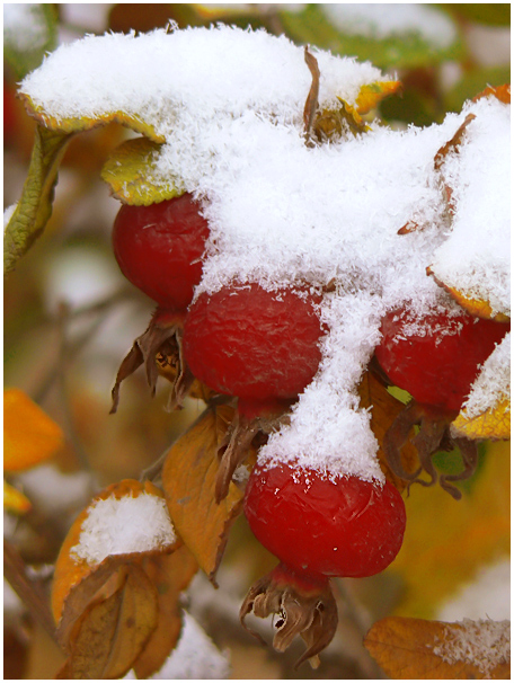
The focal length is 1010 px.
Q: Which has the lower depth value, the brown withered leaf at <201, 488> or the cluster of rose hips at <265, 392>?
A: the cluster of rose hips
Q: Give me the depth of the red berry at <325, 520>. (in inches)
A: approximately 5.4 in
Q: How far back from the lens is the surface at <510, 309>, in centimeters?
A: approximately 12.5 cm
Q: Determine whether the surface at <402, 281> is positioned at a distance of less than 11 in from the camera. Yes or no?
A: yes
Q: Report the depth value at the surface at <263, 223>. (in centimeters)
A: approximately 14.4 cm
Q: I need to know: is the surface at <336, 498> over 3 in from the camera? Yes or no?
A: yes
